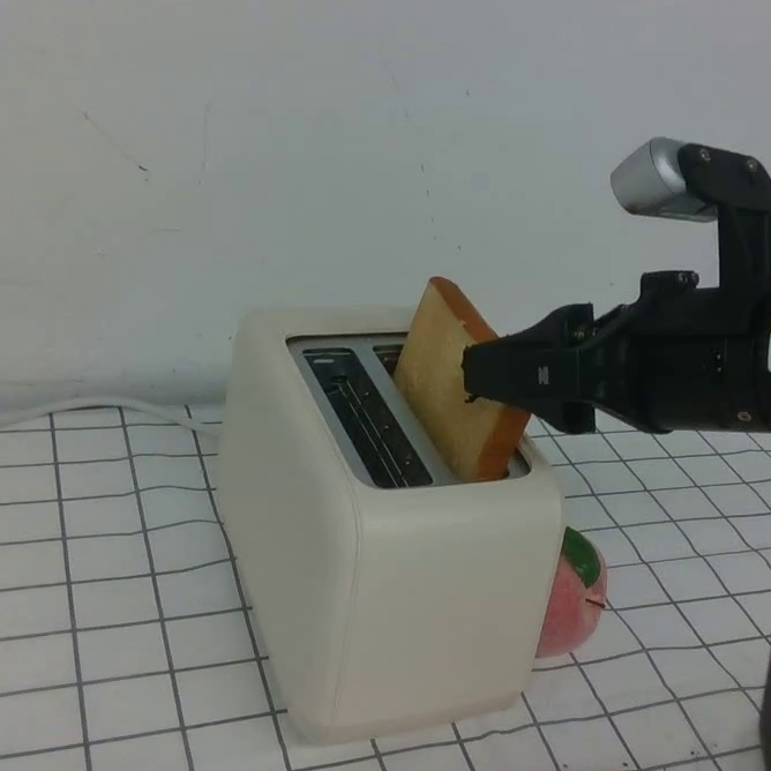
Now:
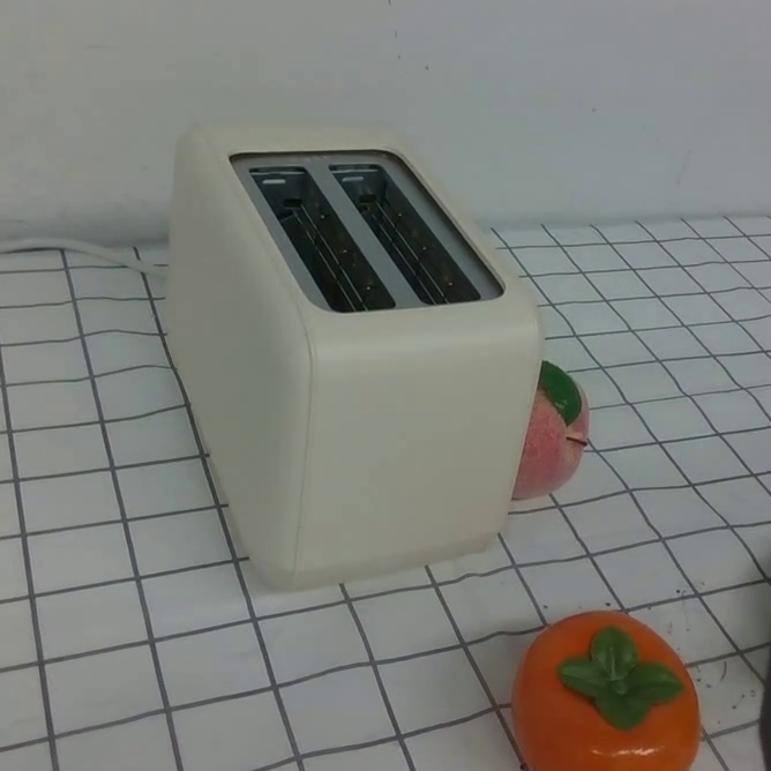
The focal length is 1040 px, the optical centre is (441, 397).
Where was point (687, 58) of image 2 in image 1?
[697, 240]
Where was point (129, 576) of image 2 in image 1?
[176, 726]
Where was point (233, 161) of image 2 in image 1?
[289, 343]
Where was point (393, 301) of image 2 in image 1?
[430, 477]
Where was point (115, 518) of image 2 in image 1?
[164, 669]
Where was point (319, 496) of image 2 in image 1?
[357, 656]
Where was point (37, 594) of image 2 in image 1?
[91, 742]
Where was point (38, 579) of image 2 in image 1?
[92, 728]
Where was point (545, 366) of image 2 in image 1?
[567, 533]
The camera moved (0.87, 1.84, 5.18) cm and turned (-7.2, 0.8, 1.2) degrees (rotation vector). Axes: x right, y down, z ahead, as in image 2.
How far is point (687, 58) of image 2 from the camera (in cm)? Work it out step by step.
Match in image 1: (697, 240)
Lens distortion: small
Corrected for the turn = (697, 240) rotated by (7.2, -0.8, -1.2) degrees = (684, 98)
Parallax in y = 98 - 58 = 40 px
Pixels from centre = 98 - 397 = -299 px
Depth = (focal length * move down - pixels from centre * move ahead) / parallax = (1040 * 1.84 - (-299) * 5.18) / 40 = (1913.6 - (-1548.82)) / 40 = 3462.42 / 40 = 86.6 cm
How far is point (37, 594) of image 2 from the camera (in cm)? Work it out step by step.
Match in image 1: (91, 742)
Lens distortion: small
Corrected for the turn = (91, 742) rotated by (7.2, -0.8, -1.2) degrees = (92, 610)
Parallax in x = 92 - 37 = 55 px
Pixels from centre = 92 - 441 = -349 px
Depth = (focal length * move right - pixels from centre * move ahead) / parallax = (1040 * 0.87 - (-349) * 5.18) / 55 = (904.8 - (-1807.82)) / 55 = 2712.62 / 55 = 49.3 cm
